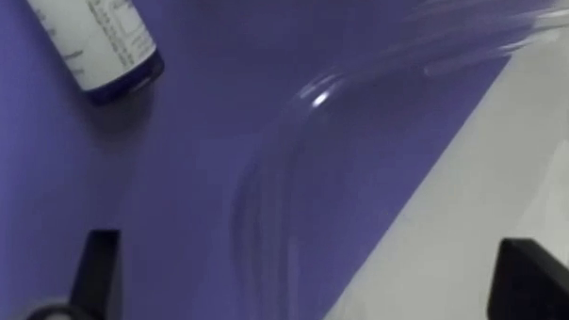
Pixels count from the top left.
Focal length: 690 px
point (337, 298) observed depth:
25.8 cm
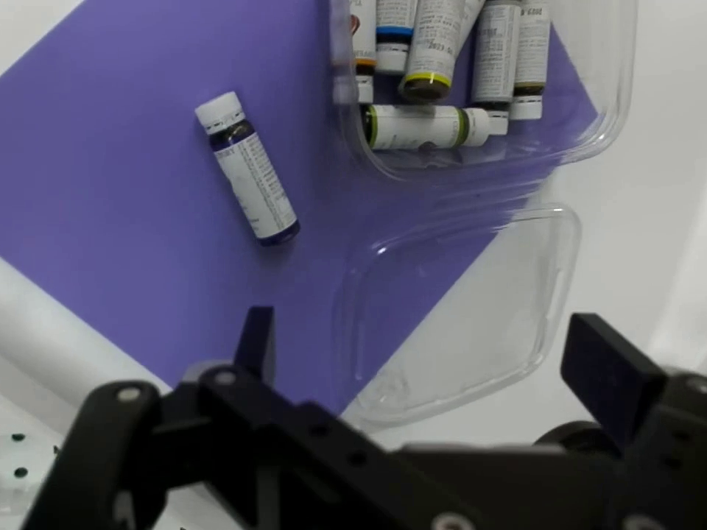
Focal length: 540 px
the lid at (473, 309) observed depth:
37.9 cm
